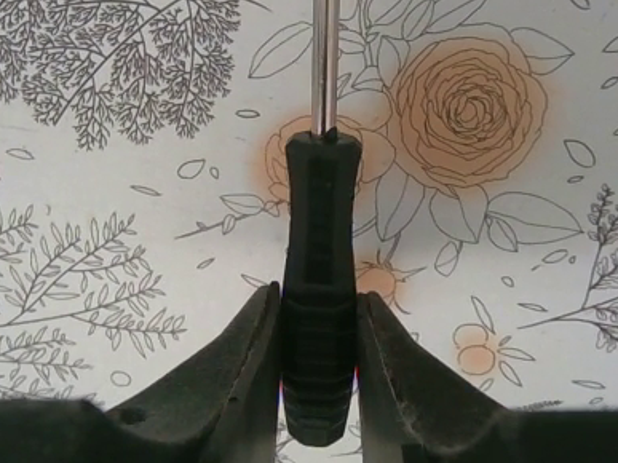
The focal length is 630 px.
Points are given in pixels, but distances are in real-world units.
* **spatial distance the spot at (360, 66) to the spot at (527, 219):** 0.060 m
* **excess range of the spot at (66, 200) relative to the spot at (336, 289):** 0.043 m
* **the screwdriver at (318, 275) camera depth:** 0.137 m
